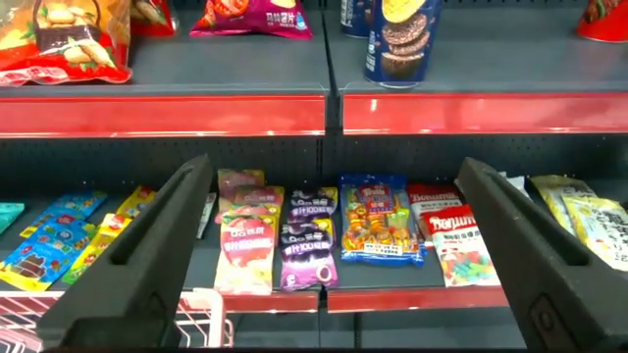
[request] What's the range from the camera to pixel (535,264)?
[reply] Approx. 8.5 cm.
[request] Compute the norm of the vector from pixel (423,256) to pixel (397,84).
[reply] Approx. 42.9 cm.
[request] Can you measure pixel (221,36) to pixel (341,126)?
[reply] Approx. 24.9 cm.
